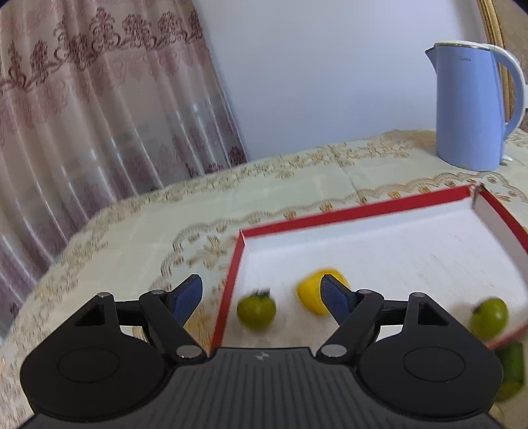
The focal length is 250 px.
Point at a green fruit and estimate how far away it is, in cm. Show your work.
Pixel: (257, 309)
Edges: (239, 320), (275, 303)
Size in pixels = √((275 − 239)² + (320 − 303)²) = 40 px
Physical size ≈ 3.4 cm
Depth = focal length × physical size ÷ size in pixels = 250 × 3.4 ÷ 40 = 21.2 cm
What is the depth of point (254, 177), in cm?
49.7
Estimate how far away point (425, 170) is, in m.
0.354
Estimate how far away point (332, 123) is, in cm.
106.1
